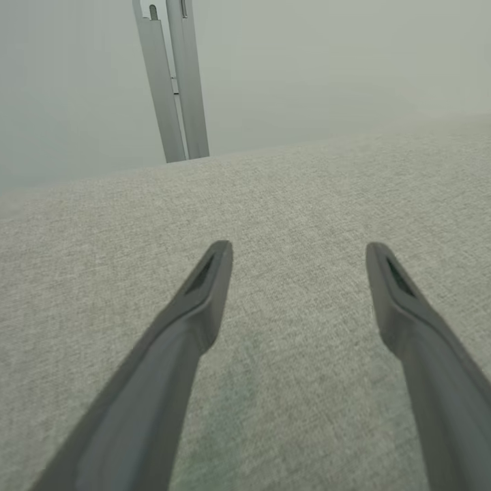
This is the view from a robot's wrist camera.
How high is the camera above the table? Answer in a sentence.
It's 0.106 metres up.
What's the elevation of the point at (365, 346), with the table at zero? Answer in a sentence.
Its height is 0.000 metres.
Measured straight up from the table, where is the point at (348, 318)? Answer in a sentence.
Its height is 0.000 metres.
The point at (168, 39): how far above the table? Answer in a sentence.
It's 0.063 metres up.
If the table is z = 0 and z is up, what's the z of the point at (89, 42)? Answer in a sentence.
Its height is 0.064 metres.
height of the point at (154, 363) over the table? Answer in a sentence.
It's 0.047 metres up.
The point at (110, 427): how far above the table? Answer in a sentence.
Its height is 0.049 metres.
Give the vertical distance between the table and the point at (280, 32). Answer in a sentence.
Its height is 0.068 metres.
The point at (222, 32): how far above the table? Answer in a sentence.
It's 0.070 metres up.
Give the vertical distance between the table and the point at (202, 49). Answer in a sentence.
It's 0.047 metres up.
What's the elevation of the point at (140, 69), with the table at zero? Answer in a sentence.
Its height is 0.024 metres.
